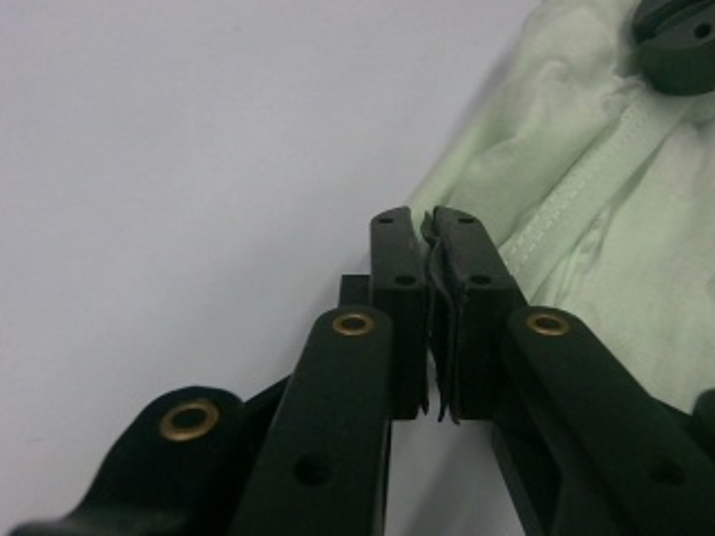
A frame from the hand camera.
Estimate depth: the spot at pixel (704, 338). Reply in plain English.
Approximately 85 millimetres.
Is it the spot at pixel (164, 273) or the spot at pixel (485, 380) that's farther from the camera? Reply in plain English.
The spot at pixel (164, 273), it's more distant.
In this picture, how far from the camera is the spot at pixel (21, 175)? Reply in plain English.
Approximately 148 millimetres.
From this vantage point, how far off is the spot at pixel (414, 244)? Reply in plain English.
That's 93 millimetres.
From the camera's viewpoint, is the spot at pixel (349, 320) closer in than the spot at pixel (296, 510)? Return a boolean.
False
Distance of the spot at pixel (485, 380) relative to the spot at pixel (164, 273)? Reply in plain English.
Somewhere around 87 millimetres.
